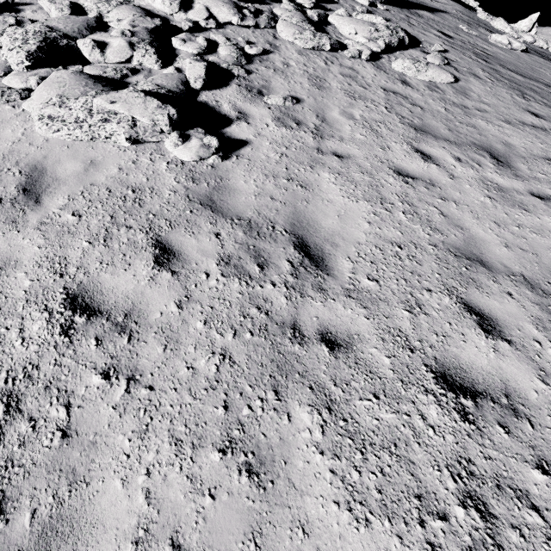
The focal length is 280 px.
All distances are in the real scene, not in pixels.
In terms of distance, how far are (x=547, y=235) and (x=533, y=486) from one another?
424 centimetres

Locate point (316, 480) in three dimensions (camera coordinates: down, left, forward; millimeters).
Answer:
(1735, -346, 2328)

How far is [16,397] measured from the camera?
2482 mm

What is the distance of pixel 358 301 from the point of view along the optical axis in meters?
3.48

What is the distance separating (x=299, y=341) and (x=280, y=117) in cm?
535

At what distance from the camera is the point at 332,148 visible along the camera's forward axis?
5844 millimetres

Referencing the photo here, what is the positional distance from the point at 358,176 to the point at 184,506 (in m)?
5.38

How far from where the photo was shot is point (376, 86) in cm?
802

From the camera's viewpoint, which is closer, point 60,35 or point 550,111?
point 60,35

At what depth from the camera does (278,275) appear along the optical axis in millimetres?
3621

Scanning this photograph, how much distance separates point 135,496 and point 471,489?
279 centimetres

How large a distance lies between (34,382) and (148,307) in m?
1.16

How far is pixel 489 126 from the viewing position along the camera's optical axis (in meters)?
7.51

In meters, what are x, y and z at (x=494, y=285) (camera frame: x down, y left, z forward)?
(0.14, -3.08, 3.87)

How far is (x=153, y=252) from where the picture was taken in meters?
3.57

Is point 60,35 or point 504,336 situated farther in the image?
point 60,35

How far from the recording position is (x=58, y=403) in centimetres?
248

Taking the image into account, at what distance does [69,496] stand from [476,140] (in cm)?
960

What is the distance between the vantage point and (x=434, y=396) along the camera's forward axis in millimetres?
2828

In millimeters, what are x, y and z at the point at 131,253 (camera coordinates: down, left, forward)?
(-280, 1839, 3514)

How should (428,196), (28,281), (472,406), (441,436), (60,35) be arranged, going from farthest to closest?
(60,35) → (428,196) → (28,281) → (472,406) → (441,436)

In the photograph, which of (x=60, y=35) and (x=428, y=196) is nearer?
(x=428, y=196)

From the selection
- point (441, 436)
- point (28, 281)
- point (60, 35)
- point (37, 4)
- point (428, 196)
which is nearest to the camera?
point (441, 436)
